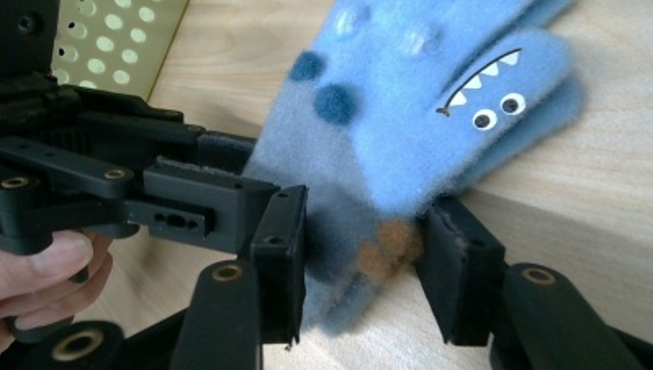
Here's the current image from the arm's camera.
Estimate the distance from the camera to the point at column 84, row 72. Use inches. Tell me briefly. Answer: Depth: 8.7 inches.
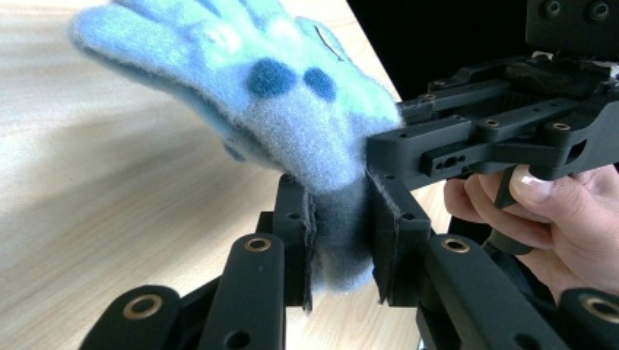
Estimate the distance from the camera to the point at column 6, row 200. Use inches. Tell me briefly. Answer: Depth: 4.5 inches.
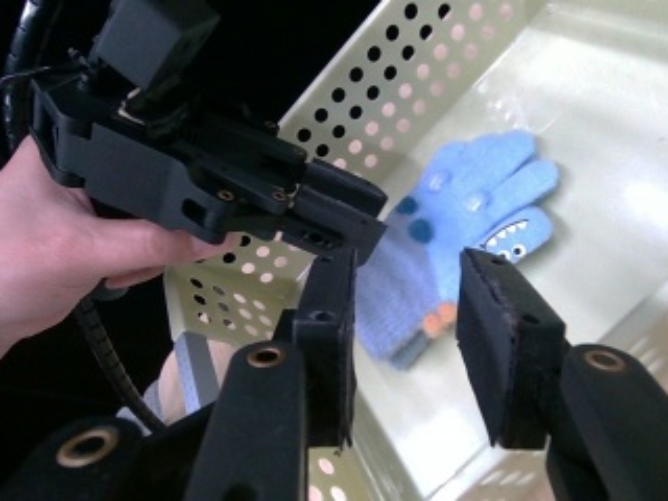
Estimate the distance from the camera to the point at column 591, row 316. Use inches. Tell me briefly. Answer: Depth: 7.3 inches.
